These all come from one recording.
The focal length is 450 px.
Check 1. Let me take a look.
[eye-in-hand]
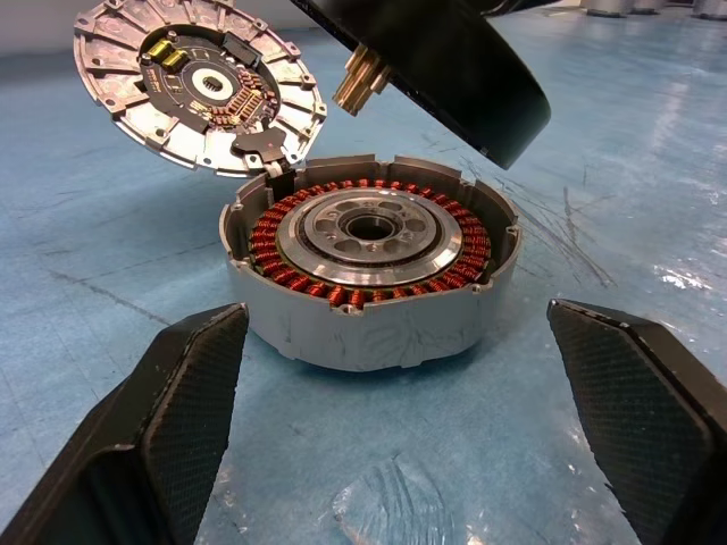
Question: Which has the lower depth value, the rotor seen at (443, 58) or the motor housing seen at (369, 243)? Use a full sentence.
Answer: Of the rotor seen at (443, 58) and the motor housing seen at (369, 243), nearest the camera position is the rotor.

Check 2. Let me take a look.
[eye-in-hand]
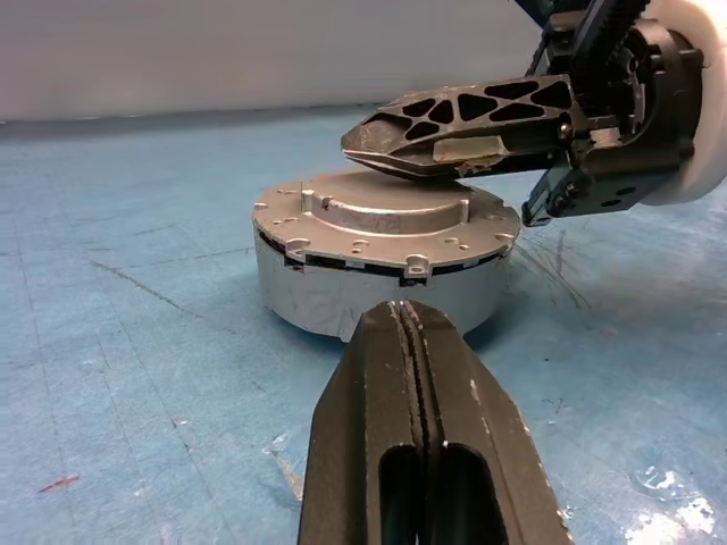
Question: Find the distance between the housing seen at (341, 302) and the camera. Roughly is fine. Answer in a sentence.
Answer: The camera's distance to the housing seen at (341, 302) comes out to 13 cm.

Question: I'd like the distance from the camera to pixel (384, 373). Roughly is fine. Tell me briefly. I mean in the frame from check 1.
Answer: The distance between the lens and pixel (384, 373) is 13 cm.

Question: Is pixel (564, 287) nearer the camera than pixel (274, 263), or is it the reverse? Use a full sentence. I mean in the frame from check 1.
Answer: Between pixel (564, 287) and pixel (274, 263), the lens is nearest to pixel (274, 263).

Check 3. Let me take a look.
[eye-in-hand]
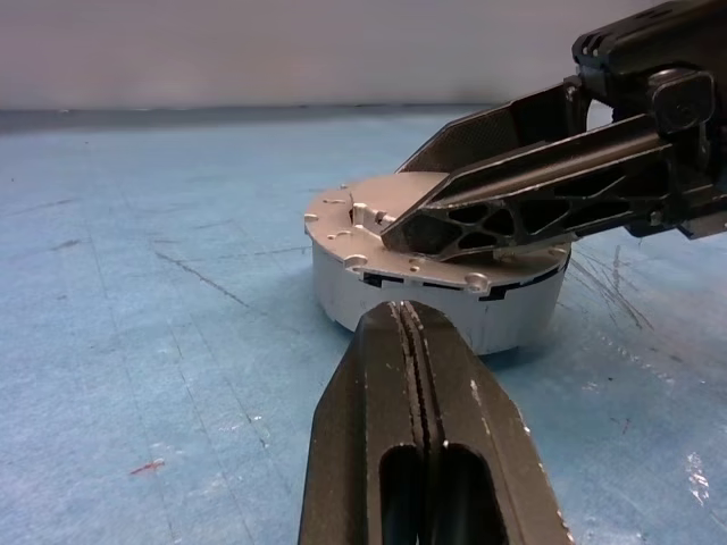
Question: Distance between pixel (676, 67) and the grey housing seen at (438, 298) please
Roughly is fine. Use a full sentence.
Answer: The distance from pixel (676, 67) to the grey housing seen at (438, 298) is 9 cm.

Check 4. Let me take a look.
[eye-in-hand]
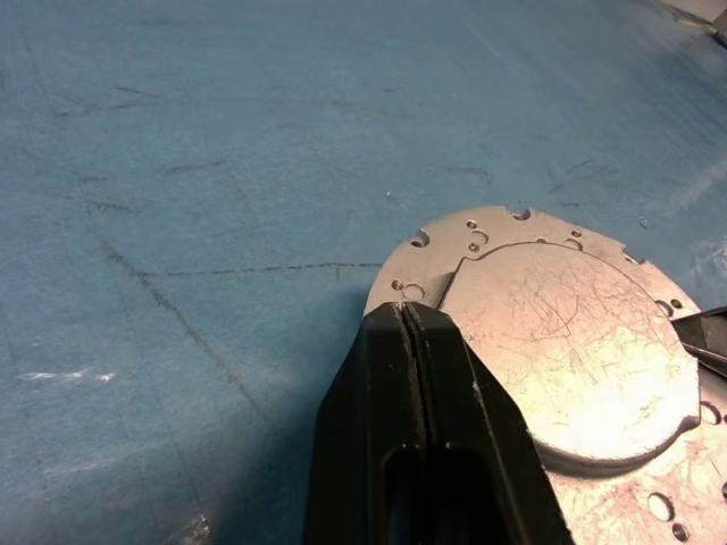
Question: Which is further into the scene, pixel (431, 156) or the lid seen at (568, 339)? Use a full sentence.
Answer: Between pixel (431, 156) and the lid seen at (568, 339), the greater distance from the camera belongs to pixel (431, 156).

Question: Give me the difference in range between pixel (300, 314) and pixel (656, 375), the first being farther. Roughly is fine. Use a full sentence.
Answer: The distance from the camera to pixel (300, 314) exceeds that to pixel (656, 375) by 3 cm.

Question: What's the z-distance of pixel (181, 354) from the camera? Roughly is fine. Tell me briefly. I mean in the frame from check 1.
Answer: Along the camera's viewing axis, pixel (181, 354) is 7 cm out.

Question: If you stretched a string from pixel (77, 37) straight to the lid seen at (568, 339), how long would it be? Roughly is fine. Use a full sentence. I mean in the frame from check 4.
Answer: Taking depth into account, pixel (77, 37) and the lid seen at (568, 339) are 20 cm apart.

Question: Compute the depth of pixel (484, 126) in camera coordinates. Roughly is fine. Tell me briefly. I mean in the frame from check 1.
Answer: The camera is separated from pixel (484, 126) by 11 cm.

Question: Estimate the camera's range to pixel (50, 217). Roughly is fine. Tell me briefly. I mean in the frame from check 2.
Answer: The distance between the lens and pixel (50, 217) is 24 cm.

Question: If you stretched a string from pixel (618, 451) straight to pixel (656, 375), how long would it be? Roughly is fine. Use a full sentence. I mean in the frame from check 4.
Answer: Taking depth into account, pixel (618, 451) and pixel (656, 375) are 2 cm apart.

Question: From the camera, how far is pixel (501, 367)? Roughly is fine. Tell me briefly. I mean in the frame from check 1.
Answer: Pixel (501, 367) has a depth from the camera of 14 cm.

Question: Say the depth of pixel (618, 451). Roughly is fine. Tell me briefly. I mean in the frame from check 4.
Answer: The range from the camera to pixel (618, 451) is 9 cm.

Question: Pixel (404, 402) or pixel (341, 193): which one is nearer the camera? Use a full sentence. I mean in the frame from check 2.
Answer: In the comparison between pixel (404, 402) and pixel (341, 193), the closer to the camera is pixel (404, 402).

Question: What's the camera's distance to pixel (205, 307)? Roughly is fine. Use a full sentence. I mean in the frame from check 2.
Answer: The estimated depth of pixel (205, 307) from the camera is 17 cm.

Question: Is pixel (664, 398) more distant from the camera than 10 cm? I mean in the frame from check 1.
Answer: no

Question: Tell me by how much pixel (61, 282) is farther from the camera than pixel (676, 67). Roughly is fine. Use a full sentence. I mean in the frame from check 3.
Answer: The difference in camera distance, pixel (61, 282) minus pixel (676, 67), is 7 cm.

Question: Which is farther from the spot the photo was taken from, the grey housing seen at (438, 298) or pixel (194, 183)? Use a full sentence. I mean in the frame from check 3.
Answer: From the camera's viewpoint, the farther of the grey housing seen at (438, 298) and pixel (194, 183) is pixel (194, 183).

